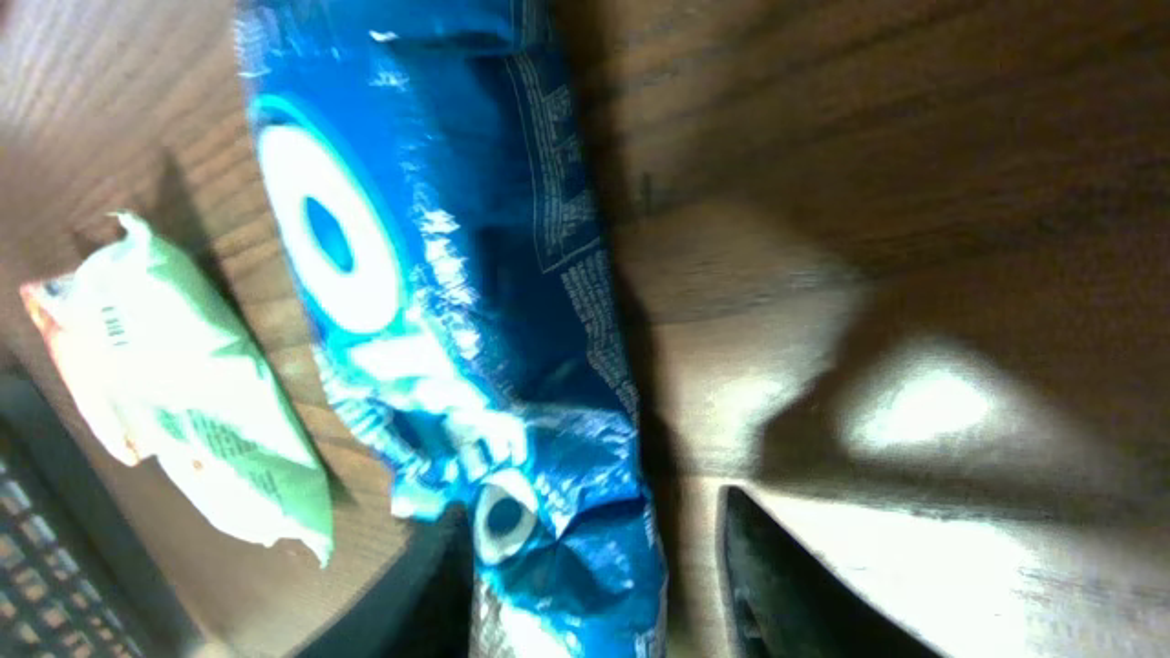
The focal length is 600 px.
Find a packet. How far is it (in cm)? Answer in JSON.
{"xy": [176, 393], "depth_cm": 19.1}
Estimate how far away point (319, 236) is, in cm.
8.3
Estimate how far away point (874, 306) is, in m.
0.078
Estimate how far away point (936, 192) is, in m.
0.068
